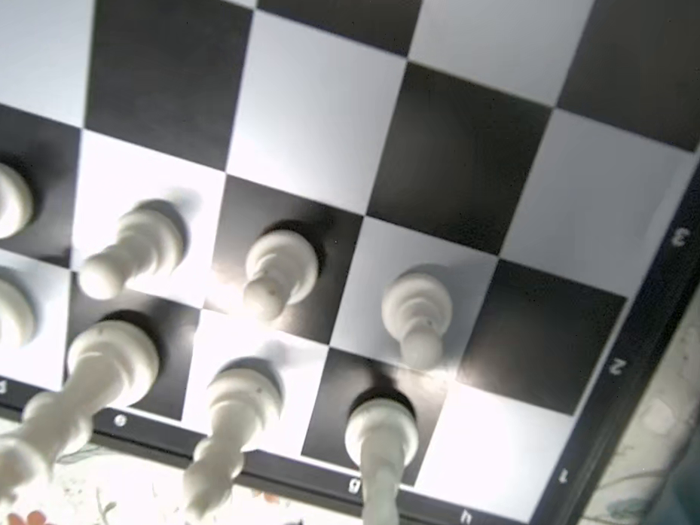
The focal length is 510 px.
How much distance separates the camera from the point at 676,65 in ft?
0.323

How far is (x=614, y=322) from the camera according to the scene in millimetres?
115

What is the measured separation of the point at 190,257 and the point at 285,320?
2.6cm

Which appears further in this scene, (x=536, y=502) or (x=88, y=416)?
(x=536, y=502)

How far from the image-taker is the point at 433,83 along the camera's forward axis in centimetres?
10.3

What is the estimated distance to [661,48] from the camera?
9.8 cm

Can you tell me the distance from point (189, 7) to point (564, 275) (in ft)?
0.314

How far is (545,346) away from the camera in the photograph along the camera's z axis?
11.8 centimetres

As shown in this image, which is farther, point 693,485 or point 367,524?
point 693,485

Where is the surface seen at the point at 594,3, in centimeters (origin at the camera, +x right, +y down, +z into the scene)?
(4.8, -4.7, 9.6)

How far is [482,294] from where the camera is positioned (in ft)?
0.381

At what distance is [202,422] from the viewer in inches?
5.22

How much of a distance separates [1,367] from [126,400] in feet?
0.121

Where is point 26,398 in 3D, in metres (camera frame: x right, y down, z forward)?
(-0.083, 0.033, 0.135)

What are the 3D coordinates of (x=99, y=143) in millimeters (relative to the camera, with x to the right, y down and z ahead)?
(-54, -24, 113)

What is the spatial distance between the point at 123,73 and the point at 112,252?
3.6cm

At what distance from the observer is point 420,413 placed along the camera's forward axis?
0.126 metres

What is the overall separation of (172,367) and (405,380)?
58 mm

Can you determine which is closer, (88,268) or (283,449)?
(88,268)

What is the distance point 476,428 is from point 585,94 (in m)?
0.078

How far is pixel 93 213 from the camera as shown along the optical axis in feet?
0.387
